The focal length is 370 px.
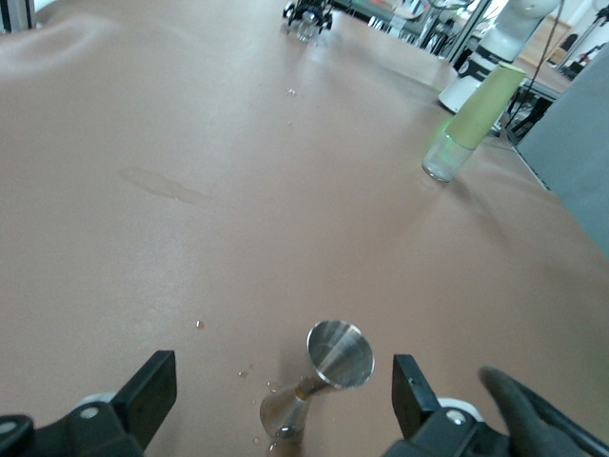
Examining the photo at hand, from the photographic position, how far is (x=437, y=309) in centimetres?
48.5

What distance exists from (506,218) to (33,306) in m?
0.790

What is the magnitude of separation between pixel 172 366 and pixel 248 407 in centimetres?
18.5

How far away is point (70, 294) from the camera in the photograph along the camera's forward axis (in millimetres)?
319

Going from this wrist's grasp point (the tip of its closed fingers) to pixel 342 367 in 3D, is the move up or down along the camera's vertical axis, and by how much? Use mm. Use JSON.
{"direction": "down", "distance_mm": 30}

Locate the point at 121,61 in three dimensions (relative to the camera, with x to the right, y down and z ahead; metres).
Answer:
(-0.315, -0.290, 0.619)

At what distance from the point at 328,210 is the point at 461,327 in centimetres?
24.1

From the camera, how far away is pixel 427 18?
2.151 meters

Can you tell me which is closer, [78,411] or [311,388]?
[78,411]

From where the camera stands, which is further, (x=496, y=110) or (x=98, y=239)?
(x=496, y=110)

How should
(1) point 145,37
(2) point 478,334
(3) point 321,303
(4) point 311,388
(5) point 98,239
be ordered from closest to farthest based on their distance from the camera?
(4) point 311,388 < (5) point 98,239 < (3) point 321,303 < (2) point 478,334 < (1) point 145,37

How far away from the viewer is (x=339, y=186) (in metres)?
0.604

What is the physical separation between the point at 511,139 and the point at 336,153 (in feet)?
2.612

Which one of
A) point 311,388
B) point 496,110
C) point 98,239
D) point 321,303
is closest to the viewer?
point 311,388

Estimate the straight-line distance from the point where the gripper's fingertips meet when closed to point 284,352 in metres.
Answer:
0.203

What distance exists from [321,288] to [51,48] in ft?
1.835

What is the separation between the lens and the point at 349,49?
1203mm

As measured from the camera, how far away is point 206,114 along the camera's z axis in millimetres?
603

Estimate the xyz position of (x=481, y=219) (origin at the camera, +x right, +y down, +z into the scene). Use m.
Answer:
(0.339, -0.025, 0.713)

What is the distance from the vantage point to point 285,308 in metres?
0.395

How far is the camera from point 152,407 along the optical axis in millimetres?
130

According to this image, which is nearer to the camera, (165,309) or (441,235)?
(165,309)

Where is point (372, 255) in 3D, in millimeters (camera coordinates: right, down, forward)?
(91, 32, 514)

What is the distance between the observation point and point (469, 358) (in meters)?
0.447

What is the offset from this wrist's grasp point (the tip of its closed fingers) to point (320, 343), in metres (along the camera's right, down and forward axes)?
(0.019, 0.014, 0.090)

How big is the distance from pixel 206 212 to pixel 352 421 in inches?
11.03

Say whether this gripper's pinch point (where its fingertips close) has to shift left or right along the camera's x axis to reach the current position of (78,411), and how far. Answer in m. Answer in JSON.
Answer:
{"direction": "left", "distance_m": 0.058}
